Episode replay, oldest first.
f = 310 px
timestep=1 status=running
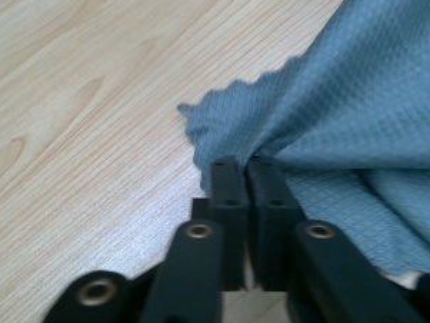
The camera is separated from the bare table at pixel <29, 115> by 0.165 meters.
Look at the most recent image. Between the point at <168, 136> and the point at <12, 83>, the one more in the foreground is the point at <168, 136>.
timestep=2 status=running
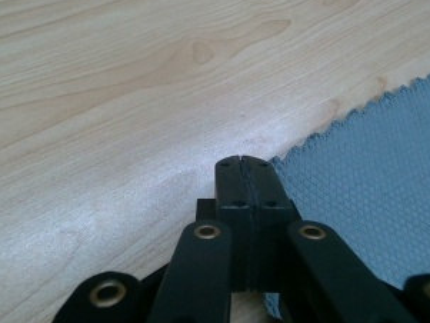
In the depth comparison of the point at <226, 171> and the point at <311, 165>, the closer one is the point at <226, 171>.
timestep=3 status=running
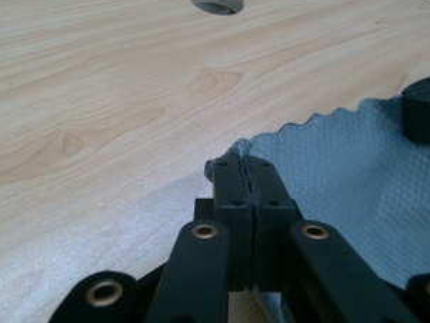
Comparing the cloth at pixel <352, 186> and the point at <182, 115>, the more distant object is the point at <182, 115>.
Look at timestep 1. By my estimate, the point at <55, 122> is 0.159 meters from the camera.
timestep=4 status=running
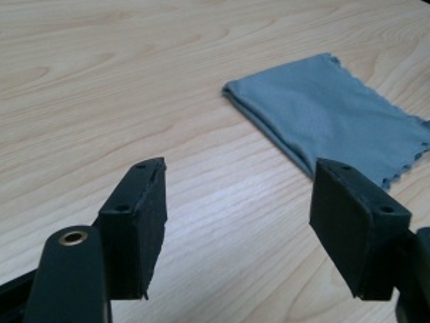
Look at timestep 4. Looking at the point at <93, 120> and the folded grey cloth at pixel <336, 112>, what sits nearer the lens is the point at <93, 120>.
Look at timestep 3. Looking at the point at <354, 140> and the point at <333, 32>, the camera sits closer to the point at <354, 140>.
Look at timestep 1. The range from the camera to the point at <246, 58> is 0.153 meters.
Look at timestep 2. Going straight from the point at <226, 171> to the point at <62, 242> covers 0.070 meters.
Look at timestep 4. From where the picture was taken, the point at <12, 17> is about 0.262 meters away.
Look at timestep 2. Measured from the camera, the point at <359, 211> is 0.113 meters away.
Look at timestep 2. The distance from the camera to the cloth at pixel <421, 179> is 0.128 meters.
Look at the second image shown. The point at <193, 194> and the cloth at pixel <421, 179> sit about 0.094 meters from each other.
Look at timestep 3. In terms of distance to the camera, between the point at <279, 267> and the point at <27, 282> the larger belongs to the point at <27, 282>.
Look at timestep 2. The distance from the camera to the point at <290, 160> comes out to 0.126 meters.
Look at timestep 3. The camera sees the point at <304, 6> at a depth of 0.300 meters.
